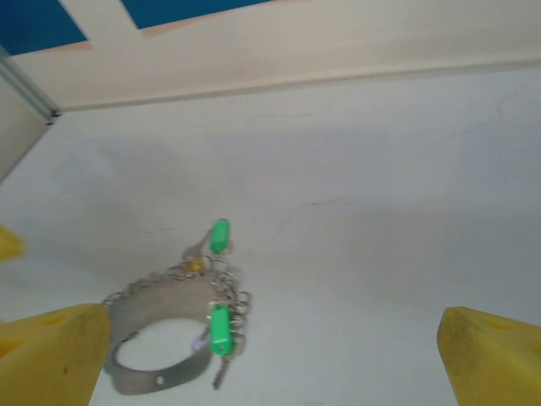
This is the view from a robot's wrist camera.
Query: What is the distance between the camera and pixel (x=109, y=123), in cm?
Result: 68.1
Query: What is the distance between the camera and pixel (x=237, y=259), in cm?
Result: 38.8
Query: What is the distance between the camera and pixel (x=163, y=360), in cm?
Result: 34.1
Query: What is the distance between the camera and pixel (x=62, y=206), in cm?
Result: 55.6
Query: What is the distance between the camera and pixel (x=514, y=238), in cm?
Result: 30.7
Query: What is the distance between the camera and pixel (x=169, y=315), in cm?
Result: 36.9
